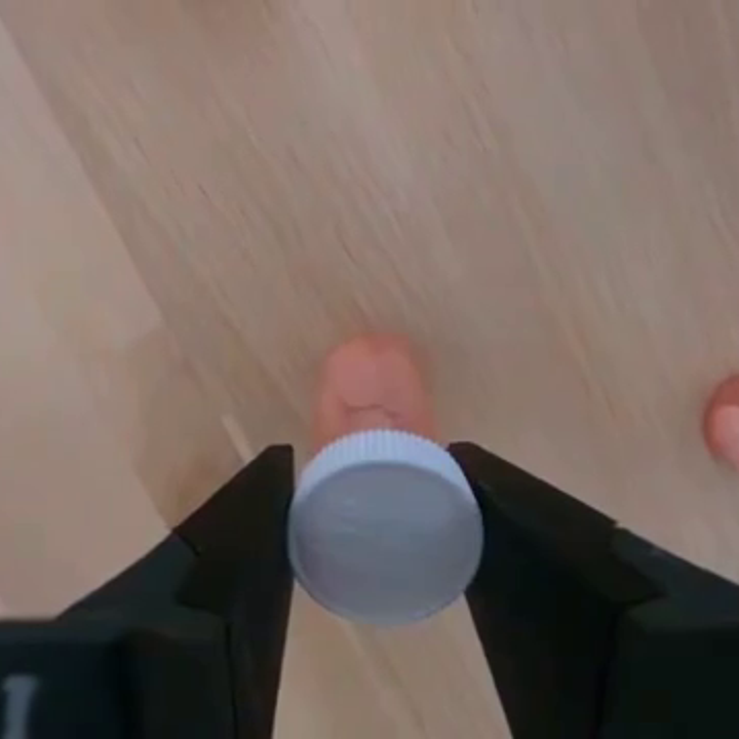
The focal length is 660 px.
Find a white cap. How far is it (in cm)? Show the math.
Position in the image: (384, 522)
Endpoints: (384, 432), (384, 625)
Size in the image = 625 - 432 = 193 px
Real size ≈ 2.6 cm
Distance from the camera = focal length * real size / size in the image = 660 * 2.6 / 193 = 8.9 cm
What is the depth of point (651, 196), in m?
0.14
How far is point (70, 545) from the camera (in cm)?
32.1
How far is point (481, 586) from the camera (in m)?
0.09
